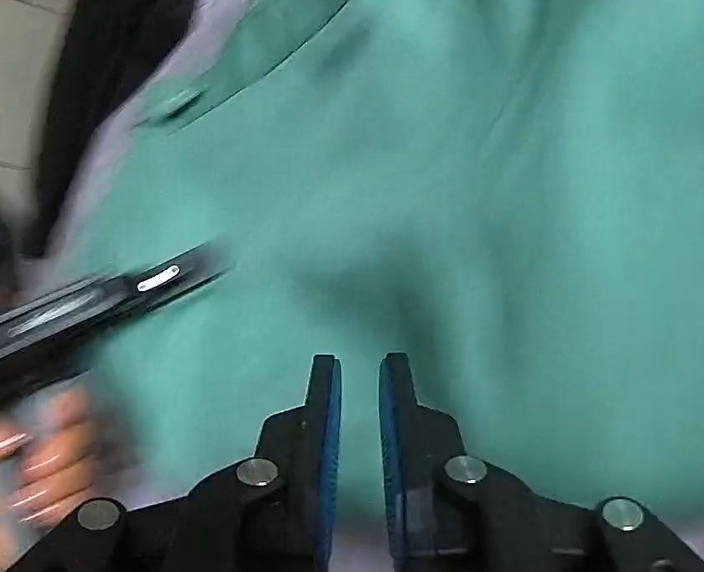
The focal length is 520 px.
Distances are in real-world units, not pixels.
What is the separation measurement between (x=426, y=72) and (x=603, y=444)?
0.149 m

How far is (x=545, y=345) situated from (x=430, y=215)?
2.50 inches

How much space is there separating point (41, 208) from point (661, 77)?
1.954 feet

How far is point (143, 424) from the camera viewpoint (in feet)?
0.825

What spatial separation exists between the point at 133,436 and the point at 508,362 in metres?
0.199

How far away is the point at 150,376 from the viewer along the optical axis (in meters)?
0.255

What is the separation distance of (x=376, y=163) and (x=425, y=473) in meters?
0.144

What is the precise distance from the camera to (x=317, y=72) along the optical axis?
0.233 metres

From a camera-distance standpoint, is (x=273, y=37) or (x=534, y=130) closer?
(x=534, y=130)

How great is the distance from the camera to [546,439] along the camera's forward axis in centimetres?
14.3

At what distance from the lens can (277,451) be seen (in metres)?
0.092

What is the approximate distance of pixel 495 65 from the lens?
168mm

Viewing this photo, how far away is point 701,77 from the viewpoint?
4.53 inches

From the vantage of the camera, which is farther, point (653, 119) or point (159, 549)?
point (653, 119)

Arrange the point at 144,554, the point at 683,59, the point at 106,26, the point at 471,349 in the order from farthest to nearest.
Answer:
the point at 106,26
the point at 471,349
the point at 683,59
the point at 144,554

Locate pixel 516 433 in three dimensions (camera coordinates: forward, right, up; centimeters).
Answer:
(14.9, 5.0, -4.6)

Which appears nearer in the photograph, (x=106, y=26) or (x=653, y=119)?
(x=653, y=119)

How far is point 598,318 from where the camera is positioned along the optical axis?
13.8 cm

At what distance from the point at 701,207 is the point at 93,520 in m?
0.158

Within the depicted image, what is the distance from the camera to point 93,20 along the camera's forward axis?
40.6 centimetres

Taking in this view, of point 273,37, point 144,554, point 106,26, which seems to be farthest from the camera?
point 106,26

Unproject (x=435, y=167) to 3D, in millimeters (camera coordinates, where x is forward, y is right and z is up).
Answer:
(184, 31, 43)

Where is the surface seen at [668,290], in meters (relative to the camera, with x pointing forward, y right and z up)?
(0.125, 0.088, -0.003)
